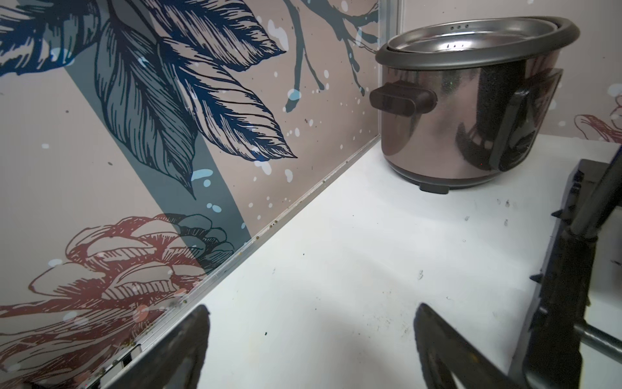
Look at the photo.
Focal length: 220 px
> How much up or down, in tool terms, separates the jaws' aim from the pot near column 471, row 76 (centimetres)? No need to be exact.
Up by 8 centimetres.
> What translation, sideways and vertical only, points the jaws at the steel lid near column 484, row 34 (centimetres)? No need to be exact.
Right by 25 centimetres, up by 13 centimetres.
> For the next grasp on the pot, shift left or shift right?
Right.
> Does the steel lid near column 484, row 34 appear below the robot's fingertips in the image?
No.
